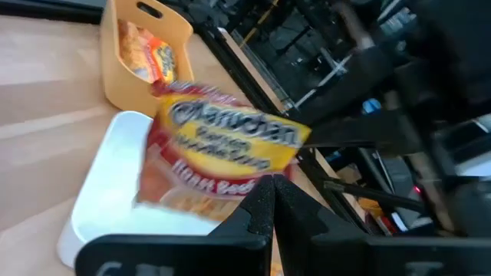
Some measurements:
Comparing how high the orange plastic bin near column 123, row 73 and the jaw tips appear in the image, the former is higher.
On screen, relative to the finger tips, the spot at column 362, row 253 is lower.
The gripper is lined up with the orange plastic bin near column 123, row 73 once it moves 16 centimetres left and 3 centimetres up.
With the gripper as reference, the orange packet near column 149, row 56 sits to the left.
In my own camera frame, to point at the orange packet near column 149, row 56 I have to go up.
